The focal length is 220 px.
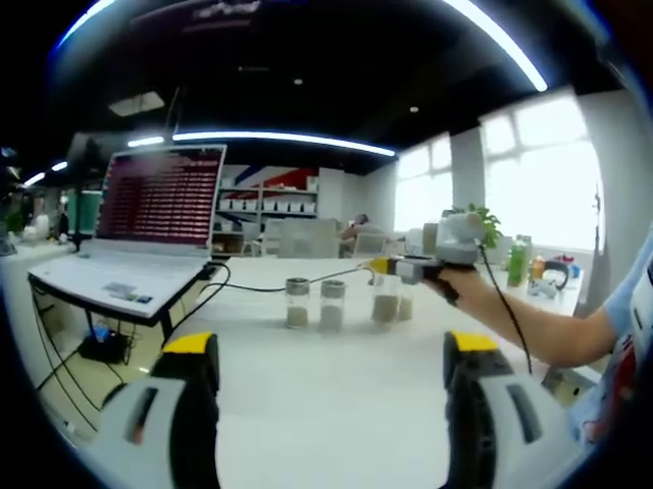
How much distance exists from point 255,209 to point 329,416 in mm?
5227

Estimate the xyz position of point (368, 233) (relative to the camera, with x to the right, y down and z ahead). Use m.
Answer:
(0.491, -0.111, 2.912)

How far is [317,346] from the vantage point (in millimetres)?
320

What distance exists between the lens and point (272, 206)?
5045 millimetres

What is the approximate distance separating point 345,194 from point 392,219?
1608mm

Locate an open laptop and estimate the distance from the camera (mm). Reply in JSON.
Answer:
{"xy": [153, 219], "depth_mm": 326}

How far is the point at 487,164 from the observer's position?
2221 mm

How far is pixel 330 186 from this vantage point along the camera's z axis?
548.8 centimetres

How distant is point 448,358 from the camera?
0.086m

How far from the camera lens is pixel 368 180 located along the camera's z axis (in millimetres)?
5676

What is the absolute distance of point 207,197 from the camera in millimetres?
370

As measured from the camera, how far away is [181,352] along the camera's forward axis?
0.073m

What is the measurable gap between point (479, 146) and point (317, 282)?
304.2 centimetres

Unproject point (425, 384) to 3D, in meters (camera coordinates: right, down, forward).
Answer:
(0.121, 0.187, 0.213)

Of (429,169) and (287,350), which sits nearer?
(287,350)

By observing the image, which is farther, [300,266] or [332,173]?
[332,173]

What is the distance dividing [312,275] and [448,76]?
267.9cm

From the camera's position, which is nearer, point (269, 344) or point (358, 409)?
point (358, 409)

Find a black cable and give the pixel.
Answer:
(265, 290)
